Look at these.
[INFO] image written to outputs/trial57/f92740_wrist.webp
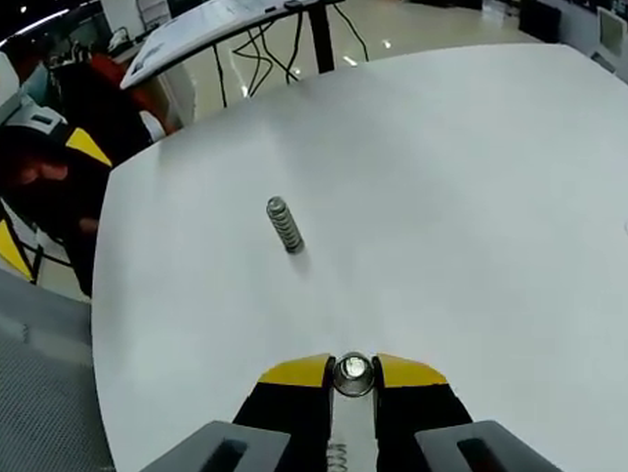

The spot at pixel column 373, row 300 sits 208 mm from the camera.
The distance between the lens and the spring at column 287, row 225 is 213 mm.
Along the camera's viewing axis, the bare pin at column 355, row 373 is 102 mm out.
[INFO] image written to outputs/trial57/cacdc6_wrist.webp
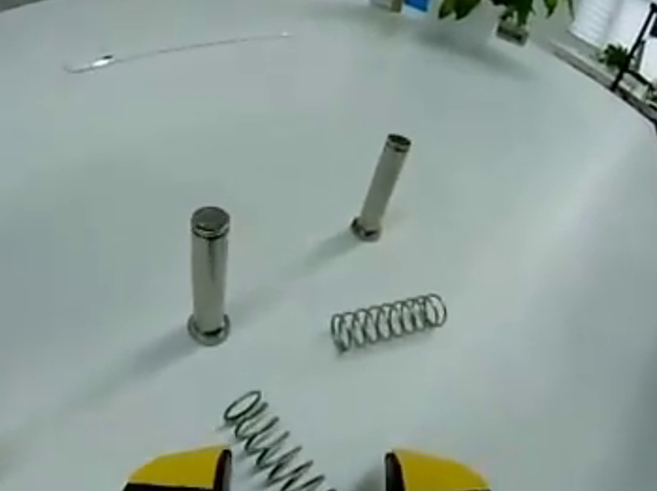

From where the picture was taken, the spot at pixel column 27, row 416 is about 104 mm away.
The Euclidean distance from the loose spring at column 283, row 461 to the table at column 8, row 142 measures 279 mm.
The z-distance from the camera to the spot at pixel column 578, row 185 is 359 mm.
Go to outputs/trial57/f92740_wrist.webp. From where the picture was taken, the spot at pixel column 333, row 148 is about 310 mm away.
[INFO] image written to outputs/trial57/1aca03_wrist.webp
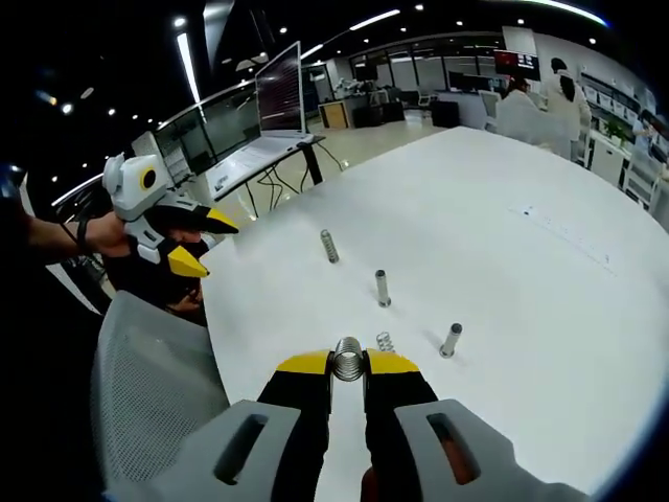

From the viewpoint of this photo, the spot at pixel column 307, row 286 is 331 mm away.
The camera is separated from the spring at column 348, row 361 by 103 mm.
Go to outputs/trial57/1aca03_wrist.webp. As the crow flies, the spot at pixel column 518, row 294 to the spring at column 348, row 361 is 263 mm.
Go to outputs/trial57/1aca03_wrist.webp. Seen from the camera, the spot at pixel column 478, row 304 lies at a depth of 236 mm.
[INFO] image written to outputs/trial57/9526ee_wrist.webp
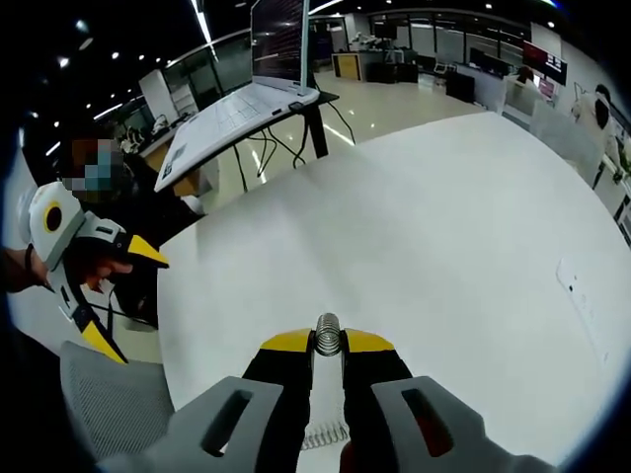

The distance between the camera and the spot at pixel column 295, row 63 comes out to 211 mm.
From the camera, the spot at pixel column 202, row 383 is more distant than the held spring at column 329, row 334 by 68 mm.
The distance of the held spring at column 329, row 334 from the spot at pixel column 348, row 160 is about 342 mm.
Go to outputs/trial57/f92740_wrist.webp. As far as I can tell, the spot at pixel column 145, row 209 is 317 mm from the camera.
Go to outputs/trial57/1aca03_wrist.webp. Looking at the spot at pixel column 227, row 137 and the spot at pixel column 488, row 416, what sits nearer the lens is the spot at pixel column 488, row 416.
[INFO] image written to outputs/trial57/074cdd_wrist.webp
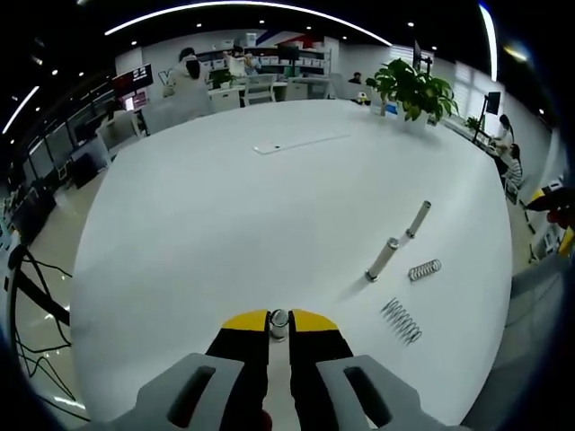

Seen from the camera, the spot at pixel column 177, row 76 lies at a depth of 1376 mm.
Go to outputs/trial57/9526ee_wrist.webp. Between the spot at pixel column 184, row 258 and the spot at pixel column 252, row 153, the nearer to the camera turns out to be the spot at pixel column 184, row 258.
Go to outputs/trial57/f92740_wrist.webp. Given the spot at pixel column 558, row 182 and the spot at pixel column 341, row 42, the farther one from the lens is the spot at pixel column 341, row 42.
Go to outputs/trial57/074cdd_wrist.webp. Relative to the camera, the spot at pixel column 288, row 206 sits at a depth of 271 mm.
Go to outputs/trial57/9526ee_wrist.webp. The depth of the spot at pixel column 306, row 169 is 388 mm.
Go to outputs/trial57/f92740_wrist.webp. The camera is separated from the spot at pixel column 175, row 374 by 200 mm.
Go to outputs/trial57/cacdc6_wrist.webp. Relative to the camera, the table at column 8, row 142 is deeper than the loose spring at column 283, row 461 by 92 mm.
